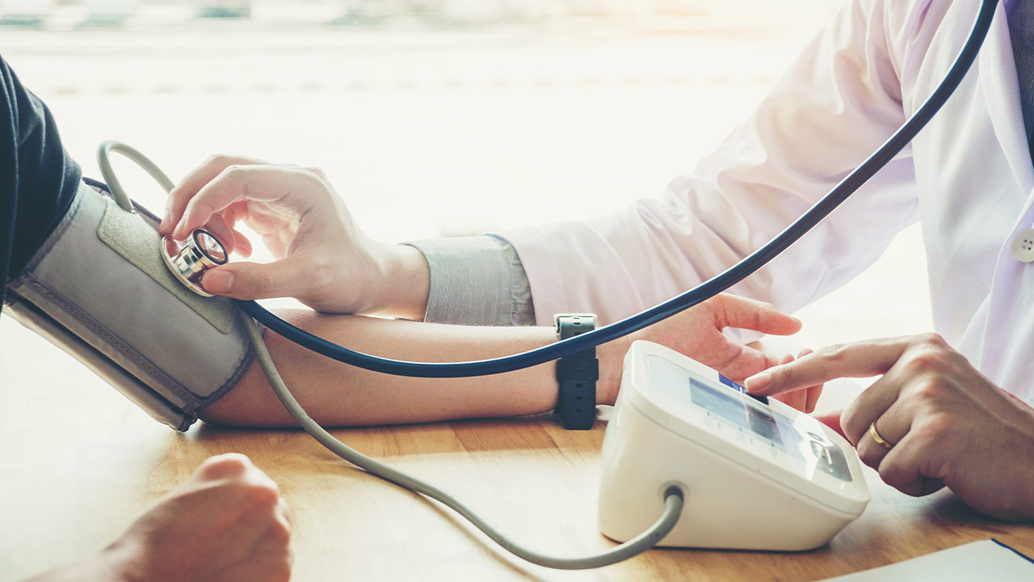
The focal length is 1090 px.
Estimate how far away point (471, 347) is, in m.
0.710
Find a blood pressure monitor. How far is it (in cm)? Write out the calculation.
Position in the image: (720, 461)
Edge pixels: (609, 423), (861, 511)
Apparent size = sqrt((861 - 609)^2 + (511 - 423)^2) = 267 px
True size ≈ 13.0 cm
Depth = focal length * true size / apparent size = 1090 * 13.0 / 267 = 53.1 cm
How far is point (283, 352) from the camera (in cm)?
68.9
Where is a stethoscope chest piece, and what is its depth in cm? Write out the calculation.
Position in the image: (194, 258)
Edge pixels: (161, 257), (228, 258)
Apparent size = sqrt((228 - 161)^2 + (258 - 257)^2) = 67 px
True size ≈ 3.9 cm
Depth = focal length * true size / apparent size = 1090 * 3.9 / 67 = 63.4 cm
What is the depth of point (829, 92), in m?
0.844
